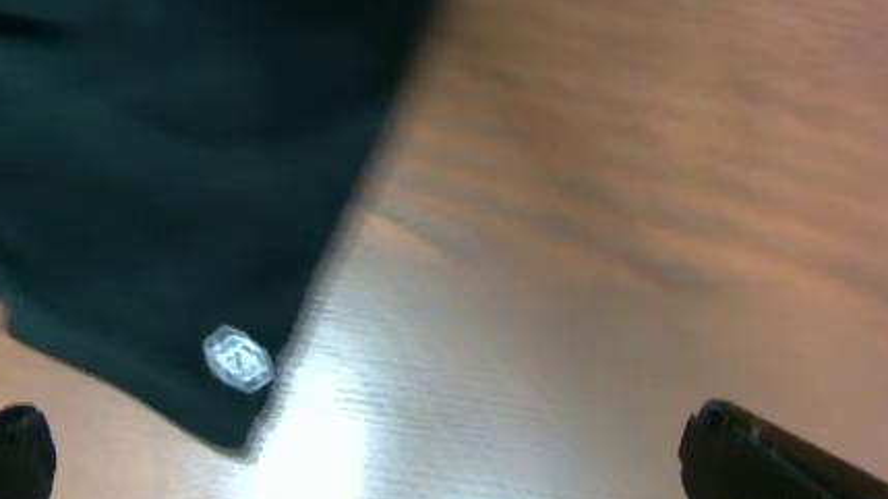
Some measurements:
the white logo @ (237, 357) left or right of hand - left
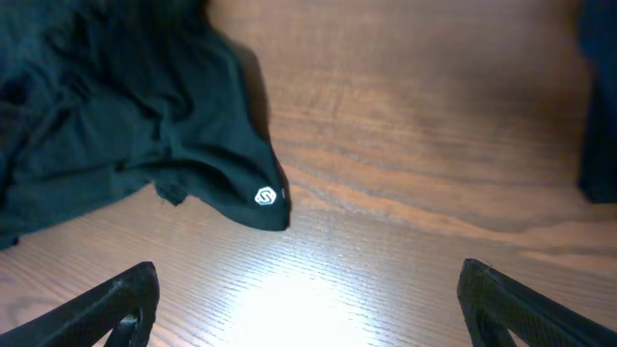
the white logo @ (266, 194) left or right of hand - left
